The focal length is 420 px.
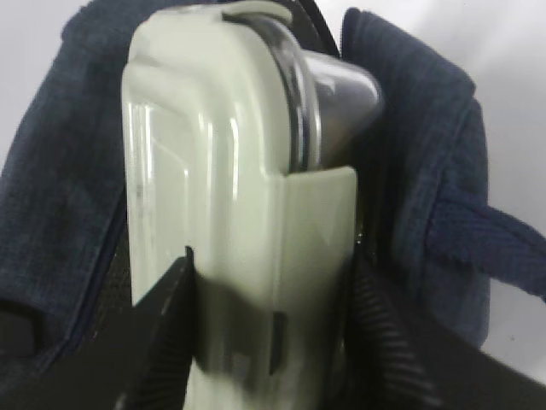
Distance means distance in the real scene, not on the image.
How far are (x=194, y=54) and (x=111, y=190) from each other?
0.301ft

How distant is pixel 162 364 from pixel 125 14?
0.444ft

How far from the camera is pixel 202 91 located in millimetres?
98

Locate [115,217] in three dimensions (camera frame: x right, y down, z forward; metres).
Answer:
(-0.067, 0.012, 0.177)

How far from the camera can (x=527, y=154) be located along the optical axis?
9.44 inches

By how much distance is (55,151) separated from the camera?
167mm

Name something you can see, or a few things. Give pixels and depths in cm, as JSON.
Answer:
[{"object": "lunch box", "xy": [231, 231], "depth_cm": 9.6}]

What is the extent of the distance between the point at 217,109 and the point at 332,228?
37 mm

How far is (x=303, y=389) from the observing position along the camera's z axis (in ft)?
0.34

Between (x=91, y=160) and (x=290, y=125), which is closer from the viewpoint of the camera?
(x=290, y=125)

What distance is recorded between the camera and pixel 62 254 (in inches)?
7.00

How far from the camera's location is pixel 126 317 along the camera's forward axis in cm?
8.4

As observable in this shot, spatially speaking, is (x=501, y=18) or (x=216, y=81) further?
(x=501, y=18)

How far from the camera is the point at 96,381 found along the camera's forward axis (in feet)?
0.21

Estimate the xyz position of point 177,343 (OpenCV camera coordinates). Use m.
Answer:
(-0.021, 0.032, 0.088)

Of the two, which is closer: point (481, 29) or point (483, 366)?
point (483, 366)

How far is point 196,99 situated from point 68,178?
0.329ft

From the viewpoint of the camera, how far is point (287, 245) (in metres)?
0.09
